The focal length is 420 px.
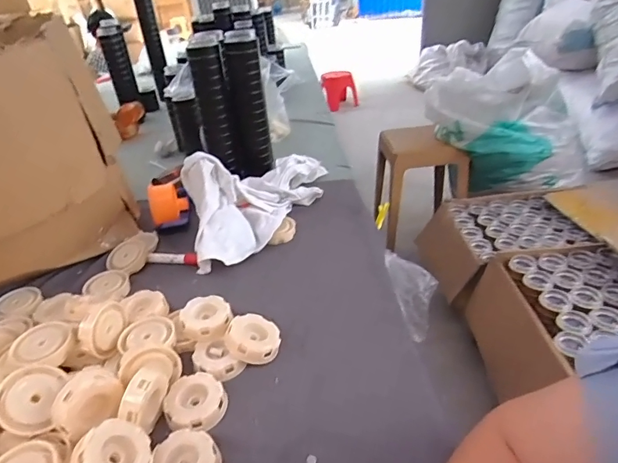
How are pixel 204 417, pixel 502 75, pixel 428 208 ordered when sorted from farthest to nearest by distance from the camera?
pixel 428 208, pixel 502 75, pixel 204 417

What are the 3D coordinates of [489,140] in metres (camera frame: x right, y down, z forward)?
(0.599, -0.300, 1.448)

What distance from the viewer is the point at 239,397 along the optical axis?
45.3 cm

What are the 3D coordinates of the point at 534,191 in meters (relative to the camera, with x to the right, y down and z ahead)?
(0.763, -0.134, 1.479)

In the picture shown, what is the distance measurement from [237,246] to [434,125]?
1065 mm

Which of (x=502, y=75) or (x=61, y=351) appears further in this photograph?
(x=502, y=75)

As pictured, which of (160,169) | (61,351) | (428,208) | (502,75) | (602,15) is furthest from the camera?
(602,15)

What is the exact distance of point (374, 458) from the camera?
0.39m

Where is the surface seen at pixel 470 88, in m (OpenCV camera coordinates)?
(0.523, -0.468, 1.427)

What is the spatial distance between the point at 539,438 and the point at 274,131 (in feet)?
3.15

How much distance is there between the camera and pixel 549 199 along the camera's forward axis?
4.620 ft

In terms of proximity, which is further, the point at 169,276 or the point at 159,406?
the point at 169,276

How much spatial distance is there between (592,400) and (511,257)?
91.3 centimetres

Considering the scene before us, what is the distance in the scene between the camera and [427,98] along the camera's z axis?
4.795 feet

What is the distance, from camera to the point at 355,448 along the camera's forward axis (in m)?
0.40

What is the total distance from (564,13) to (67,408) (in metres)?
2.80

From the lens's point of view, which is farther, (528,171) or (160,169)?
(528,171)

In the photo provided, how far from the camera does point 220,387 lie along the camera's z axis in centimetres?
45.3

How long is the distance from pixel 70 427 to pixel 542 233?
1.31 m

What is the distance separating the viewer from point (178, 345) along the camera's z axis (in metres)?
0.51

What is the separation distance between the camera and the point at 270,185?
32.22 inches

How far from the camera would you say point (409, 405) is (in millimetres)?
445

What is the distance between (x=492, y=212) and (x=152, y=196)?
108.9 centimetres
